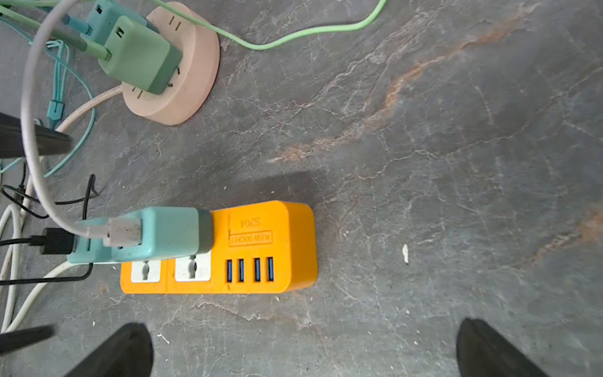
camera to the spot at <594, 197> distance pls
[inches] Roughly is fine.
6

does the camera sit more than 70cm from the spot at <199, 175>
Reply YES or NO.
NO

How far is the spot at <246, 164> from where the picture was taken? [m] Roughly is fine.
0.25

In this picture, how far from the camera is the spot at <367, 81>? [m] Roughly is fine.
0.21

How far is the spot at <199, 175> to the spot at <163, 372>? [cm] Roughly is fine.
14

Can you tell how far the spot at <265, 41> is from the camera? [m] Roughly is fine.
0.26

